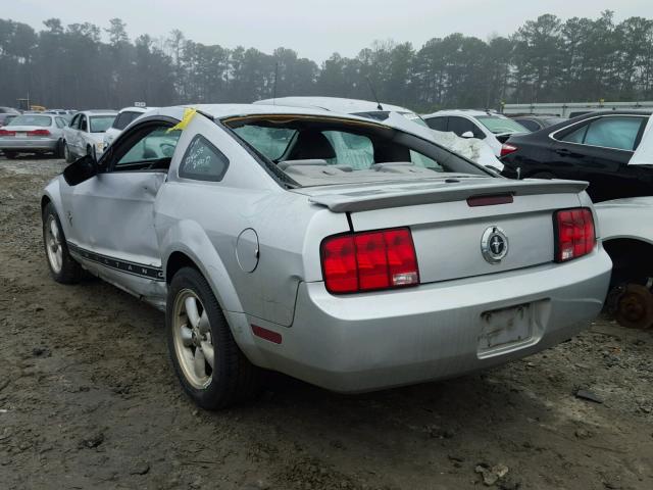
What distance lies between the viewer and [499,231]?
2.47 m

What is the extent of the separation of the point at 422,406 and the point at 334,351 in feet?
3.62

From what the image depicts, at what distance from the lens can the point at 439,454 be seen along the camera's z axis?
2.57 m

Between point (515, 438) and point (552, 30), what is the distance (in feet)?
284

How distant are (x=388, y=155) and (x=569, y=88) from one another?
74740mm

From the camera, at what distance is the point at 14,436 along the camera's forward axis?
106 inches

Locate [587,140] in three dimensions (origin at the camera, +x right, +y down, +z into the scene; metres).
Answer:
(2.73, -1.09, 6.23)

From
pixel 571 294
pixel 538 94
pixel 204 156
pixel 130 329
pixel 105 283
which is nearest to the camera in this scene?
pixel 571 294

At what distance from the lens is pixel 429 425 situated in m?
2.83

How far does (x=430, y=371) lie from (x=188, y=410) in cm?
133

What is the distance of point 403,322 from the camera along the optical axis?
2158mm

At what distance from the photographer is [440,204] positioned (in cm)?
237

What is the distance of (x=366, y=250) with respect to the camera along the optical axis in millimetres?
2211

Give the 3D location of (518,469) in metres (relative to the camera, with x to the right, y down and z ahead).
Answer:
(0.80, 0.93, 2.47)

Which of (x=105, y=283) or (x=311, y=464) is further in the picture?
(x=105, y=283)

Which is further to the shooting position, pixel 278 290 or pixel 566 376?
pixel 566 376

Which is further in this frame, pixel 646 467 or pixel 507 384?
pixel 507 384

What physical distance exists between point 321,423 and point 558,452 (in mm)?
1071

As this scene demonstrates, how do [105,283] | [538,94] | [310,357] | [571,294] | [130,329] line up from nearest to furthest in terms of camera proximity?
[310,357] < [571,294] < [130,329] < [105,283] < [538,94]

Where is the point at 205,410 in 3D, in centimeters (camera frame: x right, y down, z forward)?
(-59, 81, 293)

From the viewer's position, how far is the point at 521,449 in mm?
2629

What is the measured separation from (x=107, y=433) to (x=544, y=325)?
2.01 m

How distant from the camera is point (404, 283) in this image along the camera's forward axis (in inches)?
88.3
